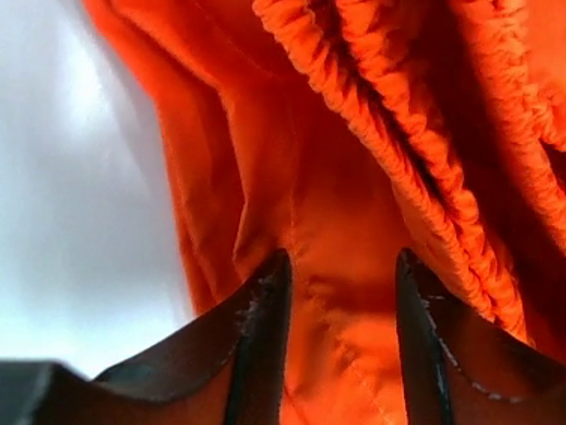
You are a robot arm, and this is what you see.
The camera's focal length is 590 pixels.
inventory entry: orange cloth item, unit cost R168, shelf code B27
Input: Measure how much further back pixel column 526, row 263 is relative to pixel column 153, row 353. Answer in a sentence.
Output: Relative to pixel column 153, row 353, pixel column 526, row 263 is further back by 6.2 cm.
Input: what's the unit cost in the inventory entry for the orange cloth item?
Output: the unit cost is listed as R168.
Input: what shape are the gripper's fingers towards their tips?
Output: narrow and tapered
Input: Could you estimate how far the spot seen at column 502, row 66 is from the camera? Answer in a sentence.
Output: From the look of it, the spot seen at column 502, row 66 is 11.1 cm from the camera.
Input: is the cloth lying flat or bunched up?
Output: bunched up, with folds
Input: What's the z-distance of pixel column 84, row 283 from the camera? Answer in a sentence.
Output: Pixel column 84, row 283 appears at a camera distance of 13.5 cm.
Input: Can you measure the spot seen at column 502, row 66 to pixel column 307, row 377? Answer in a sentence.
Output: The actual distance between the spot seen at column 502, row 66 and pixel column 307, row 377 is close to 9.3 cm.
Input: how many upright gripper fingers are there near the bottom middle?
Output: two
